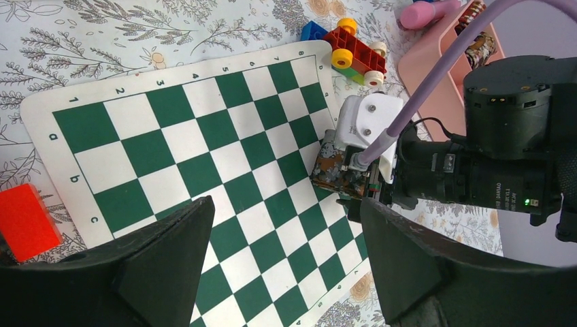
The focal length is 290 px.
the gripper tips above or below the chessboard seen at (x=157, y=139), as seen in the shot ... below
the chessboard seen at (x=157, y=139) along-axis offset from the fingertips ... 11.9cm
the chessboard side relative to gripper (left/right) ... left
